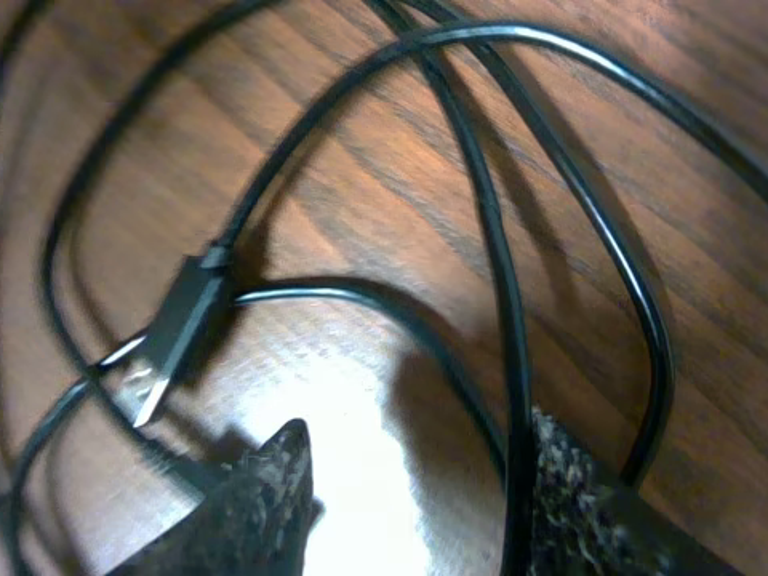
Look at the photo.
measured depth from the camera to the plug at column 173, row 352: 5 inches.
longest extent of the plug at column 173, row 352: 2 inches.
